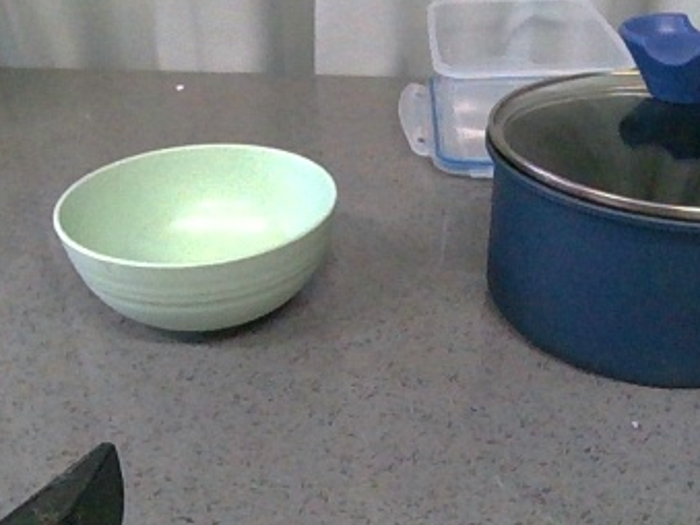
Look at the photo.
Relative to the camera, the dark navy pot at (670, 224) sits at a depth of 30.8 cm.
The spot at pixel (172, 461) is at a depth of 32.2 cm.
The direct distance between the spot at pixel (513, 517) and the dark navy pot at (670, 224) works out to 12.4 cm.
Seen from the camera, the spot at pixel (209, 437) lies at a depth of 33.5 cm.
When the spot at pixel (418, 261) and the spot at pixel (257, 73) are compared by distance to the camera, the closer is the spot at pixel (418, 261).
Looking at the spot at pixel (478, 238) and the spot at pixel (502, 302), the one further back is the spot at pixel (478, 238).
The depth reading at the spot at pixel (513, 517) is 29.2 cm.
